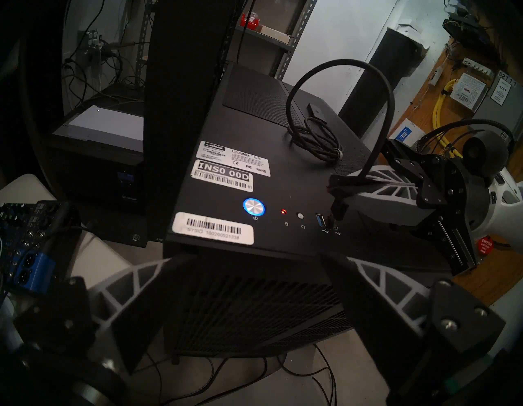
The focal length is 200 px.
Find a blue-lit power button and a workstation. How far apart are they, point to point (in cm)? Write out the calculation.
Blue-lit power button: at (253, 206), depth ≈ 15.1 cm
Workstation: at (207, 162), depth ≈ 16.8 cm
Gap across the image ≈ 5.4 cm
Depth gap = 16.8 − 15.1 = 1.7 cm
Distance = √(gap across the image² + depth gap²) = √(5.4² + 1.7²) = 5.7 cm
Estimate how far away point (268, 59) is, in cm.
140.3
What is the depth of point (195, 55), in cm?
35.4
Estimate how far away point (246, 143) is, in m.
0.217
